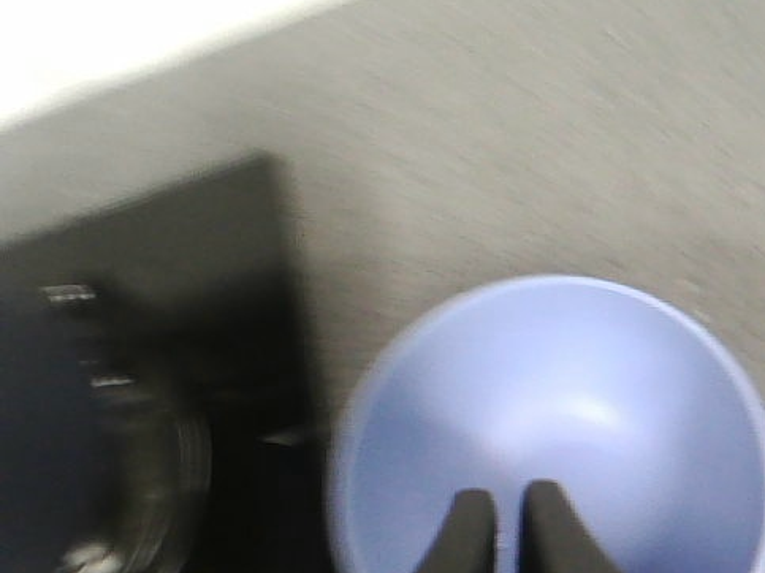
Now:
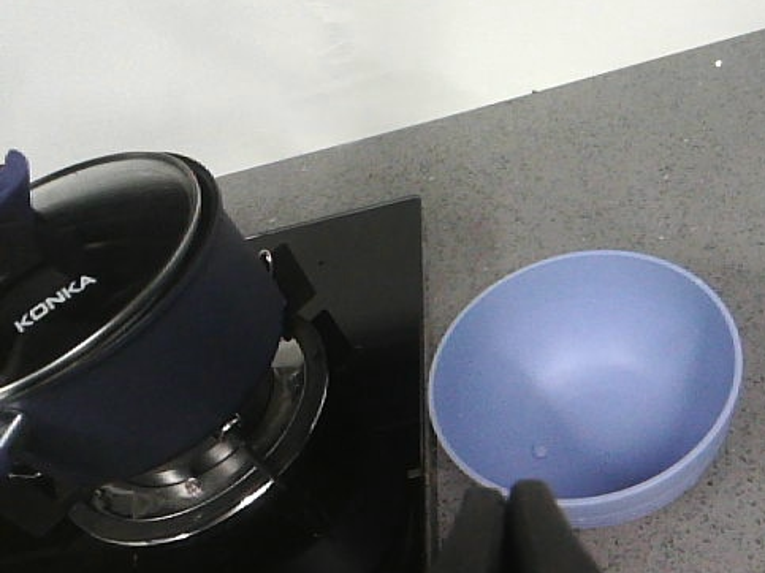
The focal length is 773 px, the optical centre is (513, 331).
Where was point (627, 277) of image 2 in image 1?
[590, 312]
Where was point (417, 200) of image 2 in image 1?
[271, 157]
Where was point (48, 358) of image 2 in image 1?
out of view
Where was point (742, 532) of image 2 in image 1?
out of view
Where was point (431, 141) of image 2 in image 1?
[277, 56]
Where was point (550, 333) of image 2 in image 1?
[488, 390]
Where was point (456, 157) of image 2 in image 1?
[316, 80]
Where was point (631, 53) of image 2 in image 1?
out of view
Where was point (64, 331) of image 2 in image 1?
out of view
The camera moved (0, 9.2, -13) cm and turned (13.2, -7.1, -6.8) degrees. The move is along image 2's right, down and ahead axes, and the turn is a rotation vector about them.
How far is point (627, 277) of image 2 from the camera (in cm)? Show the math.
Same point in image 1: (590, 312)
Lens distortion: small
Corrected for the turn = (590, 312) rotated by (-13.2, 7.1, 6.8) degrees = (682, 509)
Disparity in y = 509 − 277 = 232 px
Pixels from centre = 509 − 331 = 178 px
Depth = (focal length × move down − pixels from centre × move ahead) / disparity = (773 × 9.2 − 178 × (-13)) / 232 = (7111.6 − (-2314)) / 232 = 9425.6 / 232 = 40.6 cm
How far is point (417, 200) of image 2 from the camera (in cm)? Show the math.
Same point in image 1: (271, 157)
Lens distortion: small
Corrected for the turn = (271, 157) rotated by (-13.2, 7.1, 6.8) degrees = (389, 320)
Disparity in y = 320 − 200 = 120 px
Pixels from centre = 320 − 331 = -11 px
Depth = (focal length × move down − pixels from centre × move ahead) / disparity = (773 × 9.2 − (-11) × (-13)) / 120 = (7111.6 − 143) / 120 = 6968.6 / 120 = 58.1 cm
